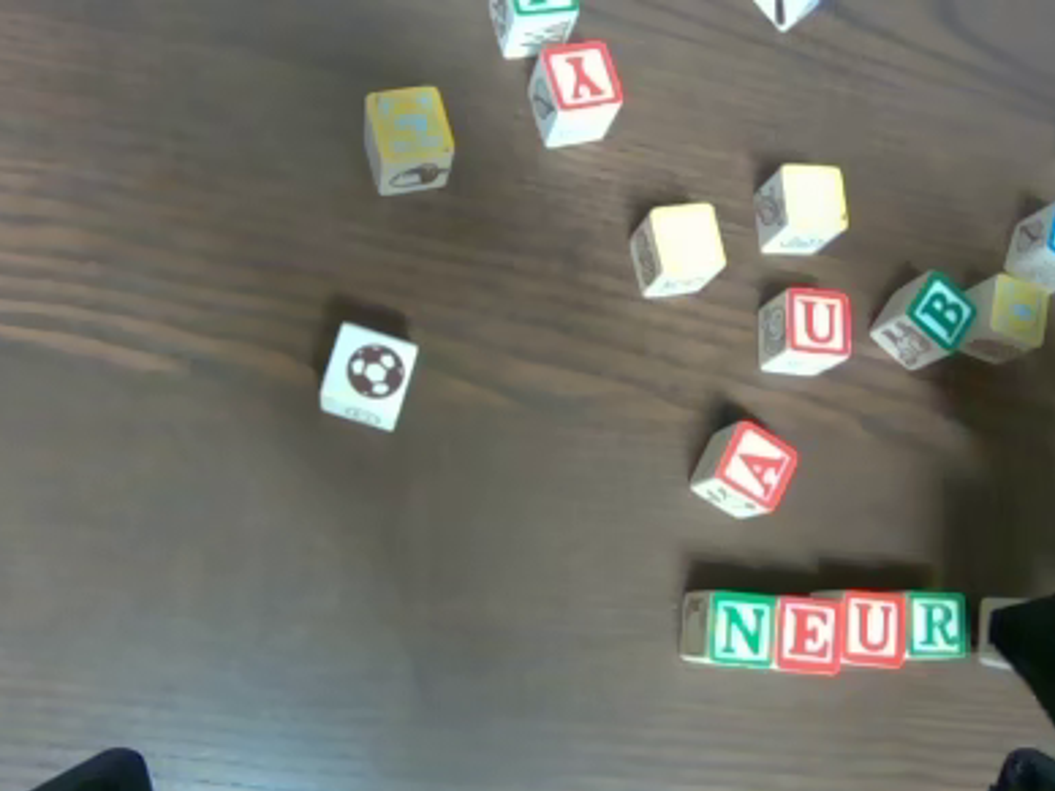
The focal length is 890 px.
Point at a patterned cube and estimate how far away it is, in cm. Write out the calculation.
Pixel: (808, 313)
Endpoints: (759, 331), (849, 331)
Size in the image = 849 − 759 = 90 px
Real size ≈ 3.9 cm
Depth = focal length × real size ÷ size in the image = 890 × 3.9 ÷ 90 = 38.6 cm
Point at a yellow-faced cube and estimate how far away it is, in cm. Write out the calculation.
Pixel: (675, 243)
Endpoints: (632, 256), (721, 245)
Size in the image = √((721 − 632)² + (256 − 245)²) = 90 px
Real size ≈ 3.9 cm
Depth = focal length × real size ÷ size in the image = 890 × 3.9 ÷ 90 = 38.6 cm
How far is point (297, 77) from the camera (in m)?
0.375
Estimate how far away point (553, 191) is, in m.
0.398
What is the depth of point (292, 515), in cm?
35.0
